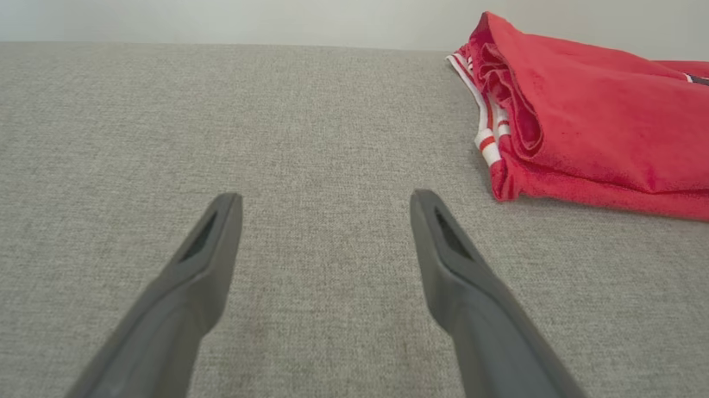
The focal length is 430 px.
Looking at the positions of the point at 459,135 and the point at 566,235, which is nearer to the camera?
the point at 566,235

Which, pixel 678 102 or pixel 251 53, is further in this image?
pixel 251 53

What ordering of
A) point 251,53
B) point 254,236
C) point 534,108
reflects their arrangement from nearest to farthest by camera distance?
point 254,236 → point 534,108 → point 251,53

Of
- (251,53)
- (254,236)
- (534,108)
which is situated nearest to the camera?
(254,236)

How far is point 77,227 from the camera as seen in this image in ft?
0.551

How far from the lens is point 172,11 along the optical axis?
18.12 inches

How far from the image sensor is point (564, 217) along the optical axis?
0.197m

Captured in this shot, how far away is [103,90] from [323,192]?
164 millimetres

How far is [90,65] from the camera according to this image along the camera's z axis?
28.0 centimetres

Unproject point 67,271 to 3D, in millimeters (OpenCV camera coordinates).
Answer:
(-108, 27, 153)

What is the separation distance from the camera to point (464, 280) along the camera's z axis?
84mm

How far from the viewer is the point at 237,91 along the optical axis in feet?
0.858

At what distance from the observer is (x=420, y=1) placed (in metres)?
0.467

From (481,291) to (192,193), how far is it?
0.146 metres

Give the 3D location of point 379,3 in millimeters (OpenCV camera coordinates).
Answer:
(28, -219, 466)

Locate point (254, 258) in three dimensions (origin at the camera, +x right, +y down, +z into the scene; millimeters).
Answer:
(-40, 23, 166)

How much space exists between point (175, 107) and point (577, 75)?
0.752 ft

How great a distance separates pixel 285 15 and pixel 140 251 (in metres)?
0.384

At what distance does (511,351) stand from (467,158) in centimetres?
16.3

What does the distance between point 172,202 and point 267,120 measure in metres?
0.078

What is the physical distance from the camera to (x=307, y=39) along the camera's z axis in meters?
0.488

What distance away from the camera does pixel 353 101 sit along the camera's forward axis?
26.2 centimetres

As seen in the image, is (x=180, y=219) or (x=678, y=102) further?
(x=678, y=102)
